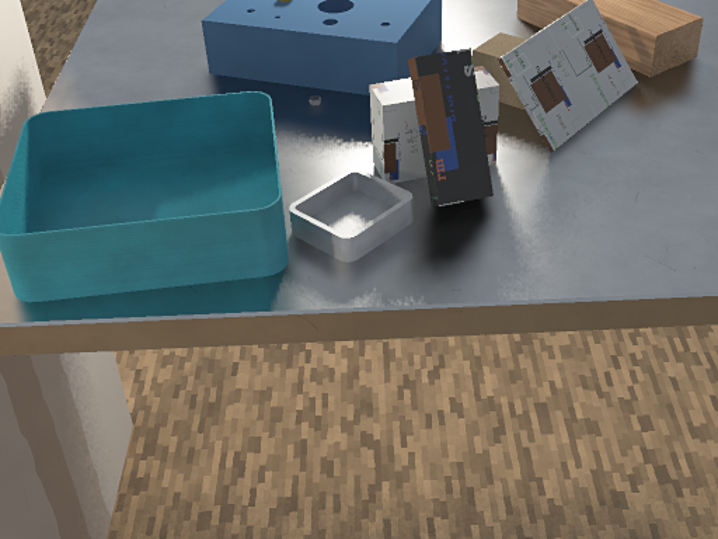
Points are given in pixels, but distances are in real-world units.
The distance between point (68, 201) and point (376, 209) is 25.1 cm.
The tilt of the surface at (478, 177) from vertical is 29 degrees.
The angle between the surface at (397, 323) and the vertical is 0 degrees.
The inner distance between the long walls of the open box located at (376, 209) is 5.7 cm.
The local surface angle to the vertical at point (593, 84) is 38 degrees.
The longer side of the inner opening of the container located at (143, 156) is 19.5 cm.
